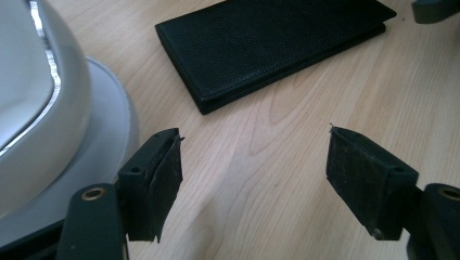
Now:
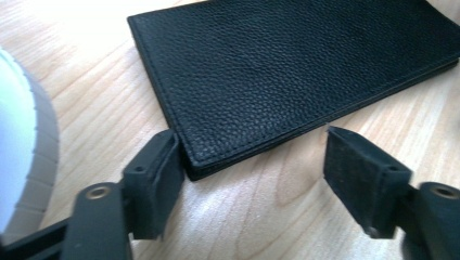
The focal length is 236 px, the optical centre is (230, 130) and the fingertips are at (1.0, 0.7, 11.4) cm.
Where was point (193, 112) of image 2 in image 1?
[199, 74]
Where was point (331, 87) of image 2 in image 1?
[283, 52]
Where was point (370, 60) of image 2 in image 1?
[311, 33]
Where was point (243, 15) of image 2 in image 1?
[226, 15]
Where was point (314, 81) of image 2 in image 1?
[272, 50]
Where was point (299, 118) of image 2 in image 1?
[263, 72]
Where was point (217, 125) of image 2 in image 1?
[213, 79]
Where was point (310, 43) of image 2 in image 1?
[271, 27]
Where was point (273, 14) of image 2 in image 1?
[246, 12]
